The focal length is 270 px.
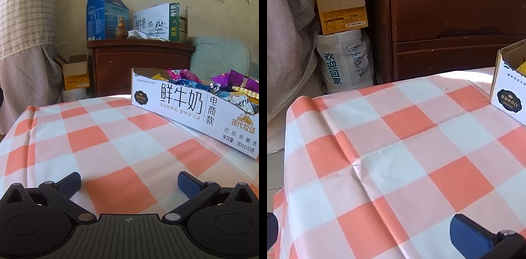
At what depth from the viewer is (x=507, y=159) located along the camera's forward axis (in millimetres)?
315

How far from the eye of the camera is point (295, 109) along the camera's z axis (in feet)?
1.249

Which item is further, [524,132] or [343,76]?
[343,76]

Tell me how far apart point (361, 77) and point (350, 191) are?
1.920ft

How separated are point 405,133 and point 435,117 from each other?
54 mm

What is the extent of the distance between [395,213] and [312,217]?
87 millimetres

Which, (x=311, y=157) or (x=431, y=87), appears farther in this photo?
(x=431, y=87)

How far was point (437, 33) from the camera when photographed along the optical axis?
0.641m

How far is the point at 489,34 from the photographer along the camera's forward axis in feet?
2.213

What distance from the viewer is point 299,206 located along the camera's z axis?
27.4cm

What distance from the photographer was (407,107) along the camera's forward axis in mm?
385

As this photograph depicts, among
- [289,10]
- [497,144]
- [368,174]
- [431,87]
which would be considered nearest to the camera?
[368,174]

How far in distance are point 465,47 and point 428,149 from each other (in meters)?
0.454

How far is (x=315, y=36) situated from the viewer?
0.703 meters

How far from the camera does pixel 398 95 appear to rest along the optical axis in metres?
0.408

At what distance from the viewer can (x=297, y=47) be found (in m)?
0.615

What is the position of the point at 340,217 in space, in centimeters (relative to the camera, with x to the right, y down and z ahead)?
(-5.6, 9.0, 26.1)

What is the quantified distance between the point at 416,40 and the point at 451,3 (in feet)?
0.422

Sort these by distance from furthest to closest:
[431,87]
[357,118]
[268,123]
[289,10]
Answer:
[268,123] > [289,10] > [431,87] > [357,118]

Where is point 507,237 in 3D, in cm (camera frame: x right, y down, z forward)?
(4.3, 4.0, 9.1)

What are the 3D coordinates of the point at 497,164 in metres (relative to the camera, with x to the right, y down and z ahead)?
(0.123, 0.040, 0.309)

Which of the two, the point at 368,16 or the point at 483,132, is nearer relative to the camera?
the point at 483,132

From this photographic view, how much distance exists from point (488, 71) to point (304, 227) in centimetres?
40.4
